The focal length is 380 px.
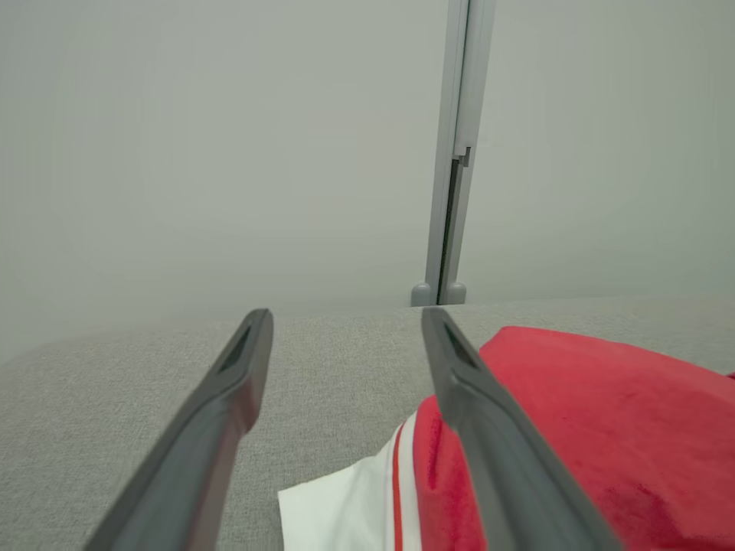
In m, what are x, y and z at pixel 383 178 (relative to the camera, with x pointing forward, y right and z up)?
(0.678, 0.027, 0.171)

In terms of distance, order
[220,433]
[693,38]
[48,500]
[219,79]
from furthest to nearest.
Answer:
[693,38], [219,79], [48,500], [220,433]

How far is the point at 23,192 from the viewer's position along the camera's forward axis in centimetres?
60.7

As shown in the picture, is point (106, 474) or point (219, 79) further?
point (219, 79)

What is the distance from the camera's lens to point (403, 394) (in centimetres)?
29.5

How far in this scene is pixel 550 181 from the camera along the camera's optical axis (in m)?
0.711

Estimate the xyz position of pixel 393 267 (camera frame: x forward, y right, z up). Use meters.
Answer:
(0.754, 0.051, 0.015)

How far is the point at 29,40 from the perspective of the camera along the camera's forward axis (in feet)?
1.713

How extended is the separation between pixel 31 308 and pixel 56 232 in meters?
0.183

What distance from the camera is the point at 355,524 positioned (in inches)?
7.05

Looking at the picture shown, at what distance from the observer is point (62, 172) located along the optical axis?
0.604m

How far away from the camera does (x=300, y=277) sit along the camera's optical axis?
2.427ft

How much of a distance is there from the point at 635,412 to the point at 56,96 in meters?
0.797

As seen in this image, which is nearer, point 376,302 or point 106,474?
point 106,474

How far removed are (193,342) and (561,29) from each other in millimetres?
706

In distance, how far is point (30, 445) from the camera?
0.252 meters

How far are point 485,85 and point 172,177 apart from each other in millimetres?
543

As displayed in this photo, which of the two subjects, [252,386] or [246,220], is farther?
[246,220]

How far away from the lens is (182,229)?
0.669 metres

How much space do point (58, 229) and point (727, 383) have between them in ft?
2.894

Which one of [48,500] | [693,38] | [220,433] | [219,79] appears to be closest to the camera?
[220,433]

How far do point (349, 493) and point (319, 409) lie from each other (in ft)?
0.296

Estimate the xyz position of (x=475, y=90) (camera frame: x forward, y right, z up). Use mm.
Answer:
(633, 178, 305)
